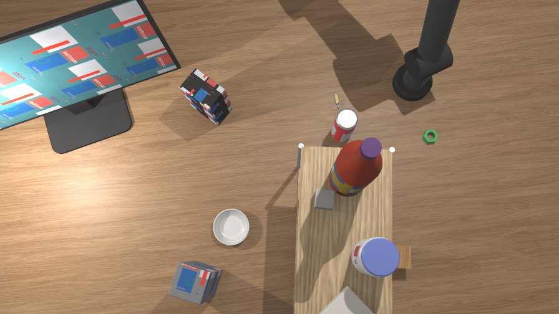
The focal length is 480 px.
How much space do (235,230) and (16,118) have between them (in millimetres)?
601

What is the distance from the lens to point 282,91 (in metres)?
1.301

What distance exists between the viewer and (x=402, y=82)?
49.74 inches

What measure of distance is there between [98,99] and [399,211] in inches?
33.43

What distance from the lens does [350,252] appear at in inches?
38.11

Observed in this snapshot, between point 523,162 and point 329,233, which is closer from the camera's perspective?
point 329,233

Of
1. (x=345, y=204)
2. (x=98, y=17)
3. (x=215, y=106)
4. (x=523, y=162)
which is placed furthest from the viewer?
(x=523, y=162)

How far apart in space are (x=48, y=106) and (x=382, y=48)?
0.874m

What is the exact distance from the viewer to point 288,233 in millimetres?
1227

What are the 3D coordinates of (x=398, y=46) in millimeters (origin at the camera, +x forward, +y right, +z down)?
(1321, 326, -304)

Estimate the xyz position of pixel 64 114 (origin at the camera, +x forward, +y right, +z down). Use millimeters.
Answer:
(1290, -576, -115)

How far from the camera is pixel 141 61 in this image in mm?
1118

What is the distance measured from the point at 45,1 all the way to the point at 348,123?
933mm

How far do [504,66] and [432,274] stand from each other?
594 mm

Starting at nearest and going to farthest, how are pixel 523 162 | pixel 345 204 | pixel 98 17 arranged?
pixel 98 17 → pixel 345 204 → pixel 523 162

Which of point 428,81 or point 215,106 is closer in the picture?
point 215,106

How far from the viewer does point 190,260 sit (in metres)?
1.218

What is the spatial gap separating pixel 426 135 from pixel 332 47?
35.0cm

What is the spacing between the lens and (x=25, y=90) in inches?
41.69

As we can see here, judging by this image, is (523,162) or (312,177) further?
(523,162)

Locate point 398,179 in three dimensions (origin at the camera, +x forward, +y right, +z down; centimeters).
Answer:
(124.8, 30.8, 5.9)

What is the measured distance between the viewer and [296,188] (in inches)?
49.17

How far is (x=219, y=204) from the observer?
4.084 feet
